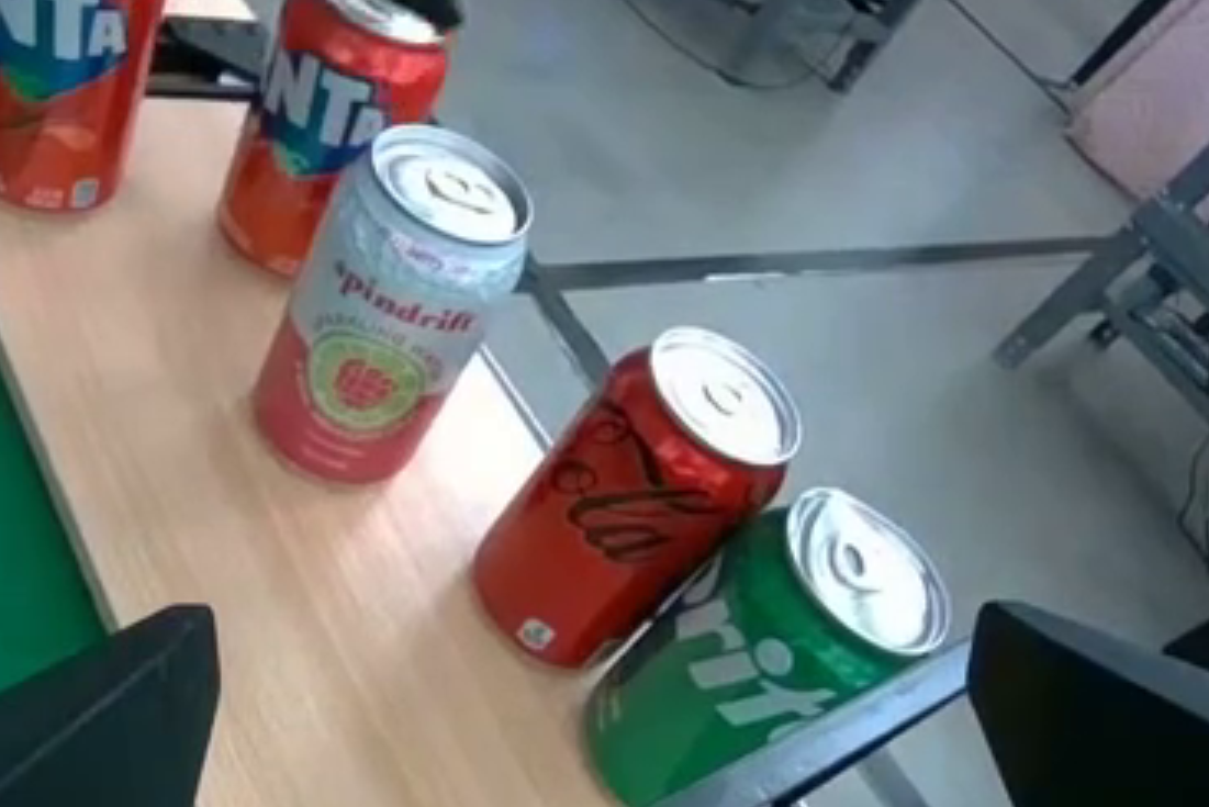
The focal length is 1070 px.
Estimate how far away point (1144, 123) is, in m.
3.702
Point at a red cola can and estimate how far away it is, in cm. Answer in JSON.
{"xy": [667, 462], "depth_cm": 31.6}
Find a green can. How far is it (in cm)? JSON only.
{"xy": [805, 617], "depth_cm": 29.1}
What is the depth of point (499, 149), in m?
2.316
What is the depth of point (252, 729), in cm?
32.7
